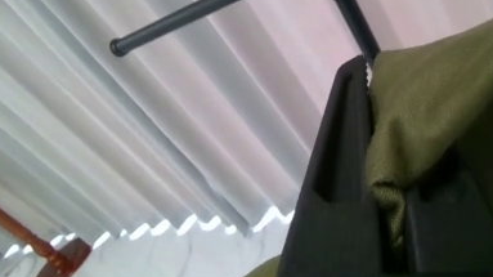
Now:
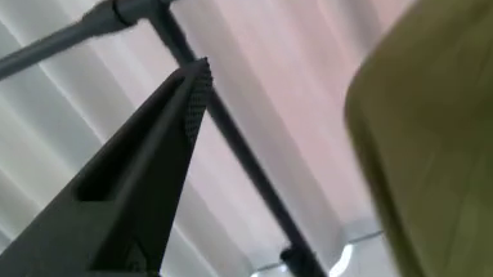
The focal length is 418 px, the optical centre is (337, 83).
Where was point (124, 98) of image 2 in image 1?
[257, 22]
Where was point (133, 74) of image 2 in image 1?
out of view
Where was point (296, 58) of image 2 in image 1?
out of view
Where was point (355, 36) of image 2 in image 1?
out of view
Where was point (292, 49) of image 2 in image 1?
out of view
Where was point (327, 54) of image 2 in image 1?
out of view
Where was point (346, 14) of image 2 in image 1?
out of view
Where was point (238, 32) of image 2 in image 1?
out of view
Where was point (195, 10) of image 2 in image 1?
out of view
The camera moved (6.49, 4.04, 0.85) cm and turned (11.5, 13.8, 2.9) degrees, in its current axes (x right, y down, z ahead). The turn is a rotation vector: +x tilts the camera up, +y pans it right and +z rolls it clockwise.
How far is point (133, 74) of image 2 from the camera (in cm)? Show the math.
Match in image 1: out of view, so can't triangulate
Depth ≈ 117.8 cm
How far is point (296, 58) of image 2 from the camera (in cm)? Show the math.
Match in image 1: out of view, so can't triangulate
Depth ≈ 117.9 cm
